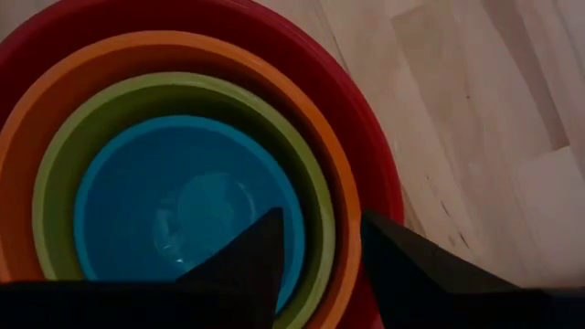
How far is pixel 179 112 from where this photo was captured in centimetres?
19.5

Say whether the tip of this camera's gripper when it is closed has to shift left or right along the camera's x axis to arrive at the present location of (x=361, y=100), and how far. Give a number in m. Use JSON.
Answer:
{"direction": "right", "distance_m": 0.022}

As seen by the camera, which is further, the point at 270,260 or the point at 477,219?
the point at 477,219

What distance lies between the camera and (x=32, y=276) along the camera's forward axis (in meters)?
0.179

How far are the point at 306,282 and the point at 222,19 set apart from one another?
0.496ft

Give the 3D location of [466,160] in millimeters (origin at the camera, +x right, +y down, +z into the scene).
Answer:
(141, -5, 239)

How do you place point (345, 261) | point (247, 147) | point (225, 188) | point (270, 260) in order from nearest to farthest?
point (270, 260) < point (345, 261) < point (247, 147) < point (225, 188)

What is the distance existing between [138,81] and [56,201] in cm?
9.5

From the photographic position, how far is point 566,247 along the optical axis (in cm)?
23.9

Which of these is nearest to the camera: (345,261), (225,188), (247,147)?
(345,261)

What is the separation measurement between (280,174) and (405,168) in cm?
11.9

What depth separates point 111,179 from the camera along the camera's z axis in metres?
0.197

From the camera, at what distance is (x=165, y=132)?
0.632ft

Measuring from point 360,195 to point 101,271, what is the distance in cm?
17.4

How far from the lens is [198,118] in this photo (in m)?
0.189

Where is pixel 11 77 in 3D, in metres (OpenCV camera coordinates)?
(-0.157, -0.049, 0.163)

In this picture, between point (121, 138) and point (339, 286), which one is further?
point (121, 138)

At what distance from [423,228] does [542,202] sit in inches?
3.79

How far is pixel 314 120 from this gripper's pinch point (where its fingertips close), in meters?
0.062

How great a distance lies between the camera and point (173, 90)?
17.9cm

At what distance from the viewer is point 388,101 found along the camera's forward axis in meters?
0.241

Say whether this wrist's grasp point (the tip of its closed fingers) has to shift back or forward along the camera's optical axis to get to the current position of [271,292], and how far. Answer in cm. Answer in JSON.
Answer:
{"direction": "back", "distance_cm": 3.1}

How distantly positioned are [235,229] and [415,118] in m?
0.168

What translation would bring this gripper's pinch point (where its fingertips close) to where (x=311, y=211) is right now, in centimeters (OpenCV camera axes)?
(0.0, 0.8, 6.5)

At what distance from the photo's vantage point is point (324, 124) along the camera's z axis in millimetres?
154

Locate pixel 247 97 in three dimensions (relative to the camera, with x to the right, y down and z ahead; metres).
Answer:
(-0.027, -0.039, 0.169)

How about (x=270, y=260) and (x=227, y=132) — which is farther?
(x=227, y=132)
